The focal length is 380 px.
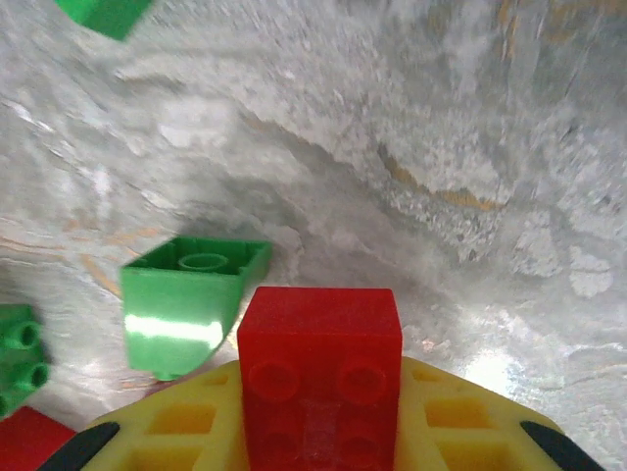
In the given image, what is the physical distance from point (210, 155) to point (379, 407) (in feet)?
0.276

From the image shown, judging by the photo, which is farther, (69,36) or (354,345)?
(69,36)

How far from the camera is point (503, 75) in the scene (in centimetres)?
10.1

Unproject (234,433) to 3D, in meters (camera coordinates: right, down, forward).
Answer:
(-0.013, 0.032, 0.061)

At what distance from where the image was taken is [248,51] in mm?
107

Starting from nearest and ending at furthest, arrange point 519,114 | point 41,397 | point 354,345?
point 354,345 → point 519,114 → point 41,397

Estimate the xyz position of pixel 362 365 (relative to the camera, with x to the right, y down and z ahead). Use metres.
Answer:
(0.008, 0.023, 0.067)

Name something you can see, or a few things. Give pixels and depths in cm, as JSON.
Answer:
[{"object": "red brick", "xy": [319, 334], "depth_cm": 6.7}, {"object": "green brick", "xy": [186, 303], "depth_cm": 9.1}]

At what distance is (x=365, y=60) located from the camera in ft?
0.342

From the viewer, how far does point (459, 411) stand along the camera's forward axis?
0.223 feet

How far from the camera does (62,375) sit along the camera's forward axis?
142mm

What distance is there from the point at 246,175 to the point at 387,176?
4.2 centimetres

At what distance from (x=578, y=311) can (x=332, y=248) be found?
7.7cm

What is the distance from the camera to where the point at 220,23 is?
0.106m

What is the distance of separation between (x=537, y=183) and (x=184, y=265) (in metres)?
0.102

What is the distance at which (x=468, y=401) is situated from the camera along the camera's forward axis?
0.225 ft

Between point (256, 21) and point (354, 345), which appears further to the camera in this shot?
point (256, 21)

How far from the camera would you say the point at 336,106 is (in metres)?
0.108
